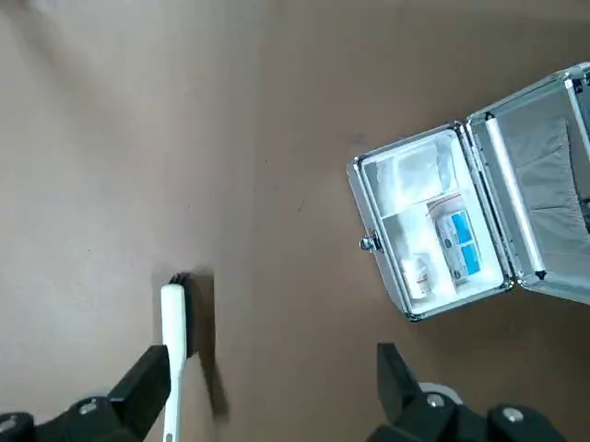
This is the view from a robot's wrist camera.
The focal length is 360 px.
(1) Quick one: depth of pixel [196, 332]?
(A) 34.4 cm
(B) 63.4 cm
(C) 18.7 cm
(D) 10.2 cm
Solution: (B) 63.4 cm
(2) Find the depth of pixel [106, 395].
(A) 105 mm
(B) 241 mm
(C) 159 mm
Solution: (A) 105 mm
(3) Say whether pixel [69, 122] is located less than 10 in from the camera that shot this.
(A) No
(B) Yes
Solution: (A) No
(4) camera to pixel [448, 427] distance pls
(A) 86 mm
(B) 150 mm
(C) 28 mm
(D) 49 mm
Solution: (A) 86 mm
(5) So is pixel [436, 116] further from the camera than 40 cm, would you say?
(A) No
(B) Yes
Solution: (B) Yes
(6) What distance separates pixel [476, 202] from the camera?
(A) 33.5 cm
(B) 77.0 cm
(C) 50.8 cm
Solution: (C) 50.8 cm
